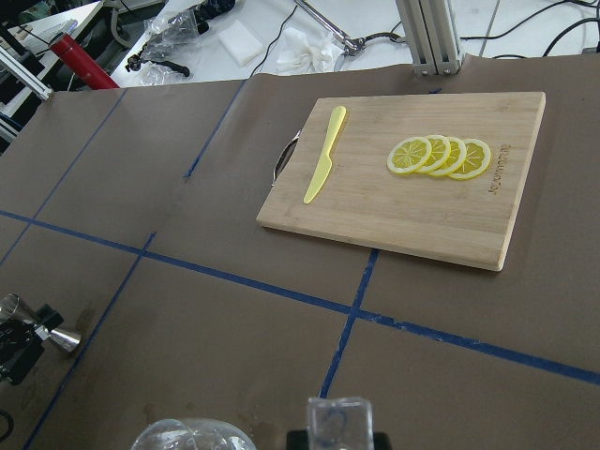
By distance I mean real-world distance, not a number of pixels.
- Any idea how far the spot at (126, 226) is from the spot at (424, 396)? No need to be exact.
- That's roughly 593mm.
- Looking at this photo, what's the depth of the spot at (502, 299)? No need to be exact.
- Maybe 435mm.
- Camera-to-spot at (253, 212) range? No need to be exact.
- That's 660mm.
